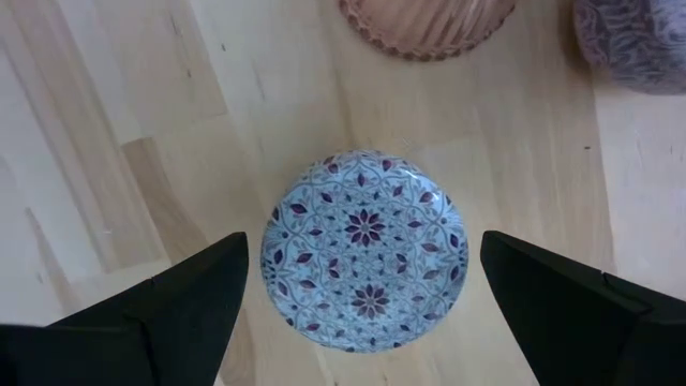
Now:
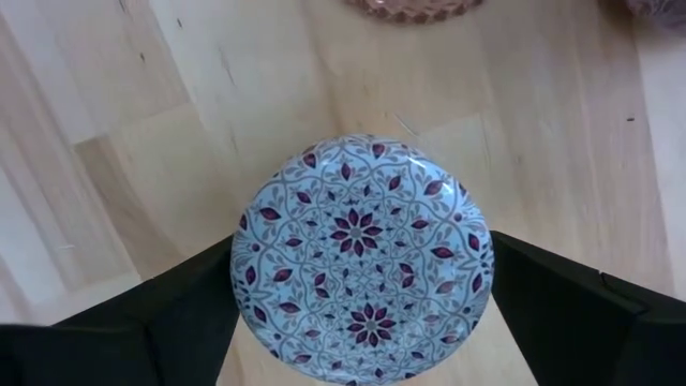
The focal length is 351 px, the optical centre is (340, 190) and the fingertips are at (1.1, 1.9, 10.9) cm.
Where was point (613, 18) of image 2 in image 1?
[576, 70]
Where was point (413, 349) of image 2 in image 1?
[401, 322]
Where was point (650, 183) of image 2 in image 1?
[601, 200]
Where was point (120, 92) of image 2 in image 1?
[167, 102]
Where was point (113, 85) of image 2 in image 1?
[161, 96]
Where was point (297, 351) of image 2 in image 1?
[309, 320]
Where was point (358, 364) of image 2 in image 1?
[357, 333]
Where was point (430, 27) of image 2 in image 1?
[432, 64]
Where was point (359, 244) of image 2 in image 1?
[366, 237]
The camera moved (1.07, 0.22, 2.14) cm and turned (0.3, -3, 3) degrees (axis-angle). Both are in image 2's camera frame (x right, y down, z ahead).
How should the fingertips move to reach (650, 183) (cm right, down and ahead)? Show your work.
In image 1: (601, 200)
Lens distortion: small
With the camera's turn undone = (601, 200) rotated by (-0.3, 3, -3) degrees = (631, 188)
Parallax in x = 631 - 650 = -19 px
Pixels from centre = 631 - 340 = 291 px
Depth = (focal length · move right - pixels from centre · move ahead) / parallax = (351 · 1.07 - 291 · 2.14) / (-19) = (375.57 - 622.74) / (-19) = -247.17 / (-19) = 13.0 cm
Right of the camera ≈ 11.7 cm
Down from the camera ≈ -0.3 cm
Offset = (right, down, depth) - fingertips = (11.7, -0.3, 13.0) - (1.1, 1.9, 10.9) = (10.6, -2.2, 2.1) cm
Would closing now pinch that exact spot? no
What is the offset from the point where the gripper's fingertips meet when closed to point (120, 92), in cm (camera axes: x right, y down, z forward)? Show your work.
In image 1: (167, 102)
Lens distortion: small
With the camera's turn undone = (167, 102) rotated by (-0.3, 3, -3) degrees = (185, 115)
Parallax in x = 185 - 120 = 65 px
Pixels from centre = 185 - 340 = -155 px
Depth = (focal length · move right - pixels from centre · move ahead) / parallax = (351 · 1.07 - (-155) · 2.14) / 65 = (375.57 - (-331.7)) / 65 = 707.27 / 65 = 10.9 cm
Right of the camera = (x - centre x) · depth / focal length = (120 - 340) · 10.9 / 351 = -6.8 cm
Down from the camera = (y - centre y) · depth / focal length = (92 - 190) · 10.9 / 351 = -3.0 cm
Offset = (right, down, depth) - fingertips = (-6.8, -3.0, 10.9) - (1.1, 1.9, 10.9) = (-7.9, -4.9, 0.0) cm
Would closing now pinch that exact spot? no
